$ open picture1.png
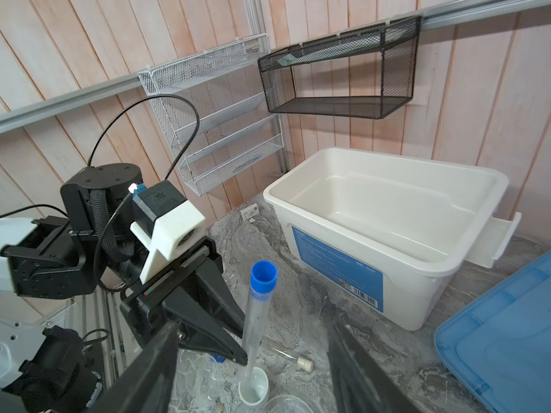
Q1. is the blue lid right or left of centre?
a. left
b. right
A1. b

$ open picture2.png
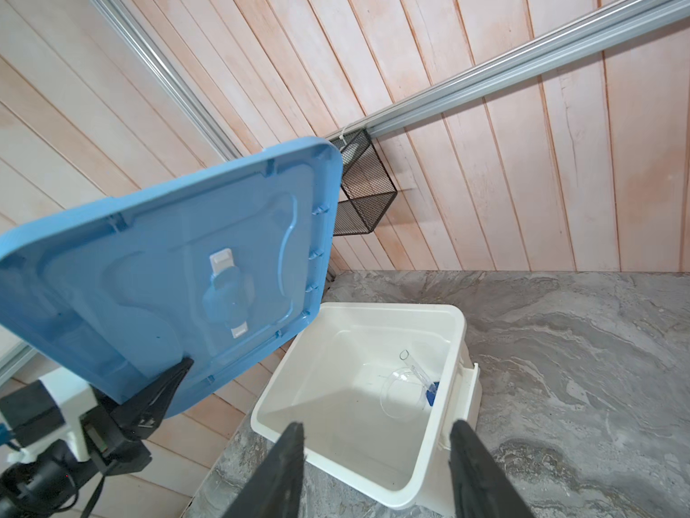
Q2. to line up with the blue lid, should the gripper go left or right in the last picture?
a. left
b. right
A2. a

